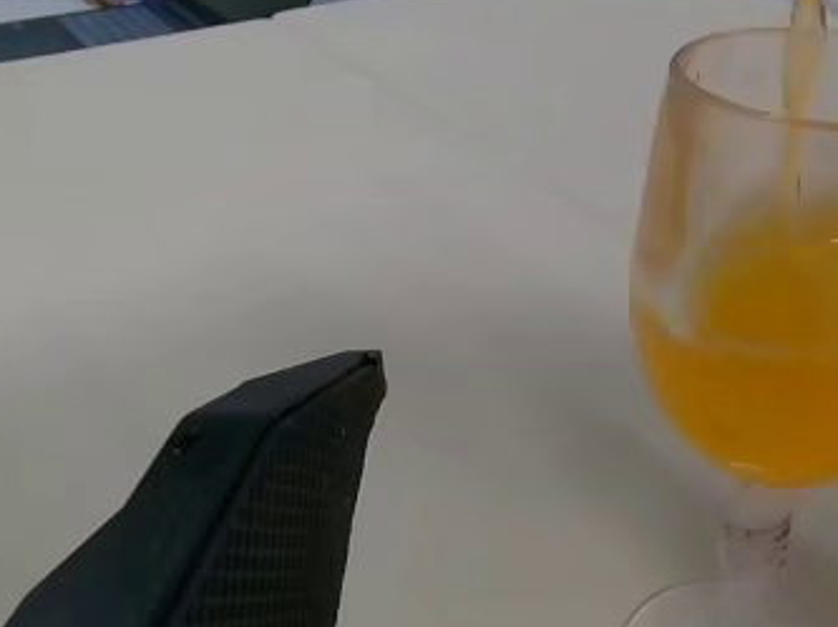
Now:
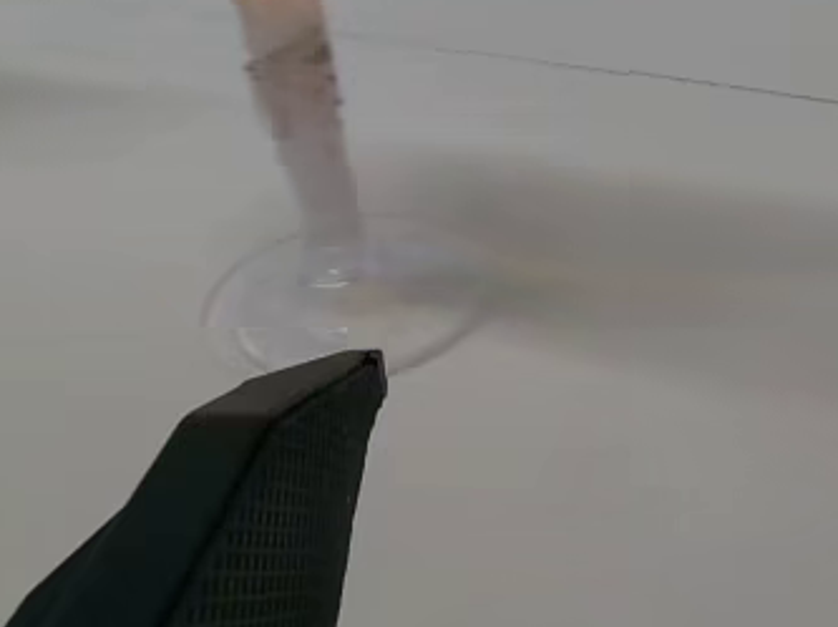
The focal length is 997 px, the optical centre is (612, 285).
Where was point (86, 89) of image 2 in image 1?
[537, 313]
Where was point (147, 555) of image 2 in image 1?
on the gripper
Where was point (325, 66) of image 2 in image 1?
[781, 542]
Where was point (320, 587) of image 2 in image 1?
on the gripper
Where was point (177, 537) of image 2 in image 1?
on the gripper
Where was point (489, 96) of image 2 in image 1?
out of view
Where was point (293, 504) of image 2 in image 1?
on the gripper
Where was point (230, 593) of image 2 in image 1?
on the gripper
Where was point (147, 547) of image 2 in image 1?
on the gripper
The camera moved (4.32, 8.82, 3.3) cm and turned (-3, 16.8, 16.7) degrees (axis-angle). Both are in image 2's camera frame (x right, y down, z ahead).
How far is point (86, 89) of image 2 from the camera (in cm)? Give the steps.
Match in image 1: (537, 313)
Lens distortion: small
Without the rotation = (537, 313) rotated by (3, -16.8, -16.7) degrees = (236, 328)
Parallax in y = 328 − 89 = 239 px
Pixels from centre = 328 − 285 = 43 px
Depth = (focal length × move down − pixels from centre × move ahead) ÷ parallax = (997 × 8.82 − 43 × 3.3) ÷ 239 = (8793.54 − 141.9) ÷ 239 = 8651.64 ÷ 239 = 36.2 cm
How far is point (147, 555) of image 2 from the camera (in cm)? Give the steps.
Match in image 1: it moves with the camera, so can't triangulate
Estimated depth ≈ 6.2 cm
